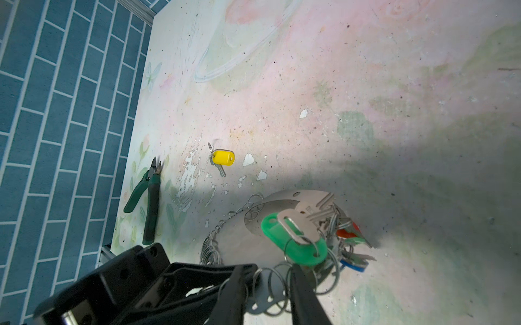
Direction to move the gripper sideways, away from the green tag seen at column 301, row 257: left.
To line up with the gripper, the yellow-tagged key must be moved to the right in this image.
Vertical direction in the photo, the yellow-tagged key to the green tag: down.
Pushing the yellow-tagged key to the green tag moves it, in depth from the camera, closer
